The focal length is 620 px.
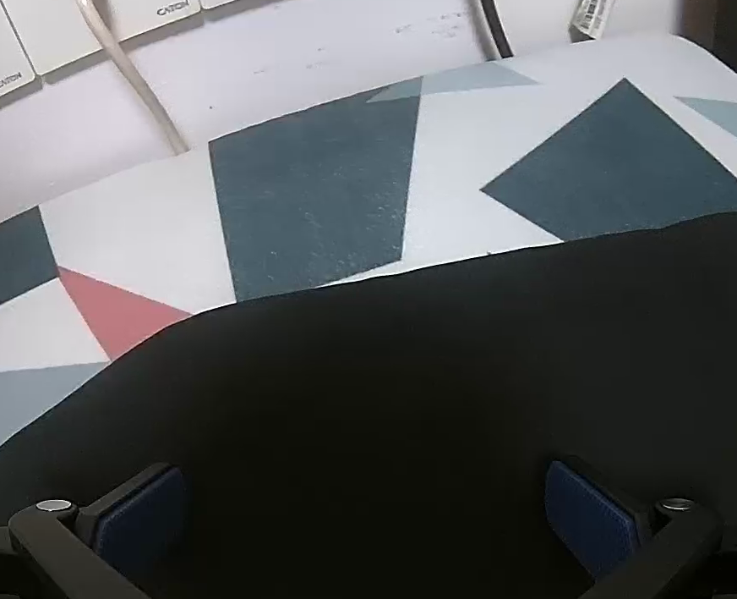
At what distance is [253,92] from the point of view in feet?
0.934

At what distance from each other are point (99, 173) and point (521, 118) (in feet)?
0.659

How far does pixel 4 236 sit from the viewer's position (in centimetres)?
27.7

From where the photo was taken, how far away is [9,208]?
0.284m

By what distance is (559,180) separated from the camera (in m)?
0.219

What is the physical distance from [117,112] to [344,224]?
132 millimetres

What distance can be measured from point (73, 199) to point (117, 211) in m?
0.037

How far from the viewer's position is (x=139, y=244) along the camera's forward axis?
0.807 feet

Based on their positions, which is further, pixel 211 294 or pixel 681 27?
pixel 681 27

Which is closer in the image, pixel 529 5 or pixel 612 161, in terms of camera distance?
pixel 612 161

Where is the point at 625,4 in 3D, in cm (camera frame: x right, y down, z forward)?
(13.8, -15.9, 29.2)

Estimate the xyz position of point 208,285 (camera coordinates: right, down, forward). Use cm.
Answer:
(-5.7, -0.5, 22.1)

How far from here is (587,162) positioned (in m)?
0.224

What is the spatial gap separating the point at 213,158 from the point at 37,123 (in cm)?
8.9

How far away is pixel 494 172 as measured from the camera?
0.229 metres

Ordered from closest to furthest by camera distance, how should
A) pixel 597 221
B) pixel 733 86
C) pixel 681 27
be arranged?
pixel 597 221 → pixel 733 86 → pixel 681 27

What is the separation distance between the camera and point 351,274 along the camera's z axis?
0.209 metres

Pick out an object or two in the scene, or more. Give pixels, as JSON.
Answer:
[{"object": "cloth", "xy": [480, 374]}]
